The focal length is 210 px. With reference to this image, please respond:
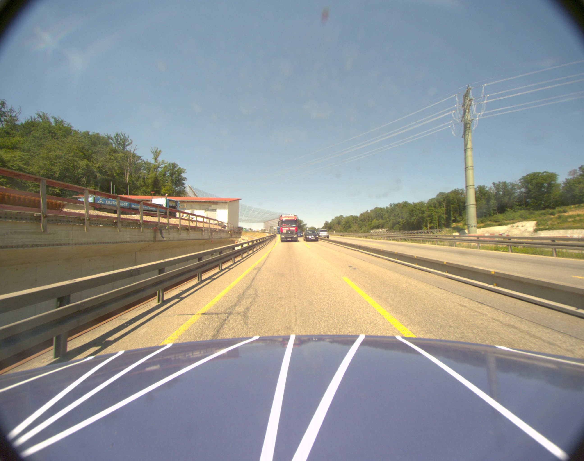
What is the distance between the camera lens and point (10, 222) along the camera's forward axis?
6362 millimetres

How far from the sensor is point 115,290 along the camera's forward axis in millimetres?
3428

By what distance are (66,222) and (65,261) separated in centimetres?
217

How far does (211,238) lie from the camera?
23816 mm

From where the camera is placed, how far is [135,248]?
12021mm

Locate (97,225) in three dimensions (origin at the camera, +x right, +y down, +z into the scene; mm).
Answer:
(-8832, -319, 9273)

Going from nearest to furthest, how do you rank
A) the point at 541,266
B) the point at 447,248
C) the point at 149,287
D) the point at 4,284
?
the point at 149,287 → the point at 4,284 → the point at 541,266 → the point at 447,248

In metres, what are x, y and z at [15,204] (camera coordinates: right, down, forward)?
(-9.64, -0.98, 7.12)

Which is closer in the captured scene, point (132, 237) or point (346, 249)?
point (132, 237)

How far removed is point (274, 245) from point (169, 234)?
10972 millimetres

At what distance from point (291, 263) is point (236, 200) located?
3069 cm

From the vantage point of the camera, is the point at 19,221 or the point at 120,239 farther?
the point at 120,239

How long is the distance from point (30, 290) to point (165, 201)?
2019 centimetres

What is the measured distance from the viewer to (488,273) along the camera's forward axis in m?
7.22

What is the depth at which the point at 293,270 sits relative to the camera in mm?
8620

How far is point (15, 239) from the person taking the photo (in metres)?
6.45

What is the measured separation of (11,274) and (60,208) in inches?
111

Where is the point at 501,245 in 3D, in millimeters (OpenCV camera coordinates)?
(12435, 783, 12236)

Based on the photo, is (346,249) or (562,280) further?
(346,249)

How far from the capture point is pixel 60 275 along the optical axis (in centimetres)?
876

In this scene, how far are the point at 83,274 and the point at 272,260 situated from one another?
356 inches

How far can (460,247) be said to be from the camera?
16411 mm

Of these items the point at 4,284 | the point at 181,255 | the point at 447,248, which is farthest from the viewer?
the point at 181,255
